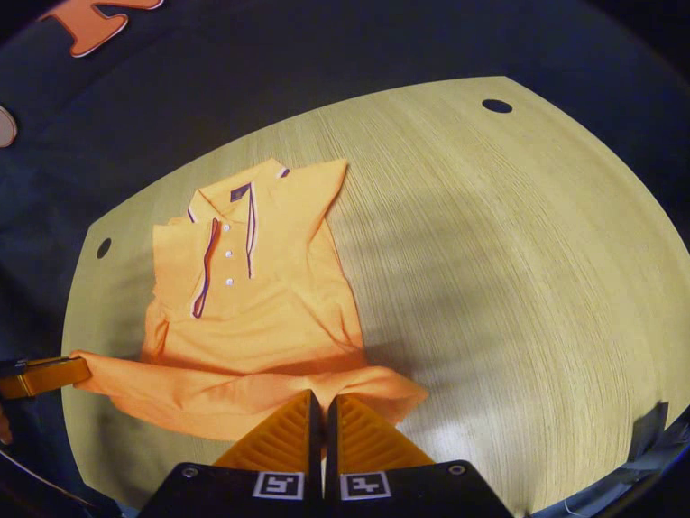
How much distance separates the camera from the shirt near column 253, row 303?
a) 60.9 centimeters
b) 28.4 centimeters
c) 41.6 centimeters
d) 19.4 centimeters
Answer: b
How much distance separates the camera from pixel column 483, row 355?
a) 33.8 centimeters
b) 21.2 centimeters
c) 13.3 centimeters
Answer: b
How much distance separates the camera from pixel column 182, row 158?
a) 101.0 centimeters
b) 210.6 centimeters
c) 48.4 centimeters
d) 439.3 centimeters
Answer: c
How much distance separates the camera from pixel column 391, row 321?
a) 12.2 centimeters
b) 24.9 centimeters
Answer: b
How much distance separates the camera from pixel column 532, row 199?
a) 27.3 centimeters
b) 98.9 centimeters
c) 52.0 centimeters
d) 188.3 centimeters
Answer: a
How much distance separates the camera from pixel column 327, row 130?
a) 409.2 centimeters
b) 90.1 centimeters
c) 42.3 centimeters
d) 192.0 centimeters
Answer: c
